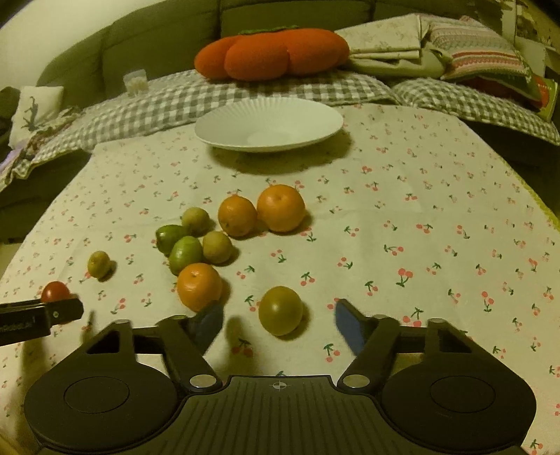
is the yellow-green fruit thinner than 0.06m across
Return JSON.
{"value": true}
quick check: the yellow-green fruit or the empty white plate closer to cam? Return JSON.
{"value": "yellow-green fruit"}
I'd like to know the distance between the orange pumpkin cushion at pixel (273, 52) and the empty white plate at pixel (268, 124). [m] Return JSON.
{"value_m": 0.168}
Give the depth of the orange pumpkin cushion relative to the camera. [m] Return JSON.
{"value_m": 0.399}
